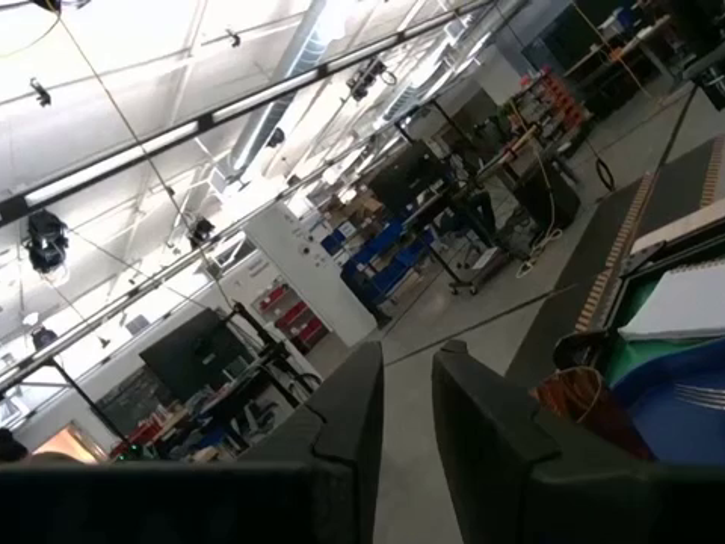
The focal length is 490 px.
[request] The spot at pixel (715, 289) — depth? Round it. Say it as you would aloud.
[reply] sixty centimetres
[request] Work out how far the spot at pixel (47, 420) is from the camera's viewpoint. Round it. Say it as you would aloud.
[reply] four hundred fifteen centimetres
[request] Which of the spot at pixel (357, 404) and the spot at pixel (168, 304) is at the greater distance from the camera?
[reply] the spot at pixel (168, 304)
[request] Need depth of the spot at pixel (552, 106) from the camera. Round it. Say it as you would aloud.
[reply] four hundred seventy centimetres
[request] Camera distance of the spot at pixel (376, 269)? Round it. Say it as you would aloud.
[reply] four hundred eighty-nine centimetres
